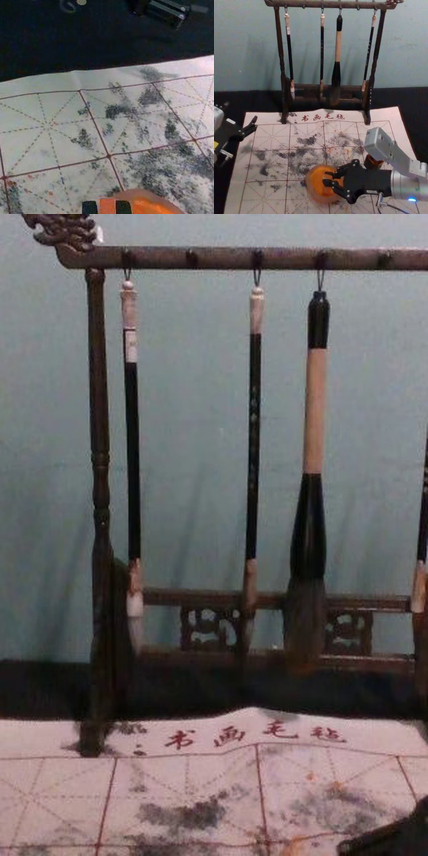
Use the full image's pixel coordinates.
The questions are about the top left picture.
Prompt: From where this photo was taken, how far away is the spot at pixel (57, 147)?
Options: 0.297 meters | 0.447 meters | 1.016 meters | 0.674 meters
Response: 0.297 meters

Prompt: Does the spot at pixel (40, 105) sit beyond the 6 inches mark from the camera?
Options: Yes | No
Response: Yes

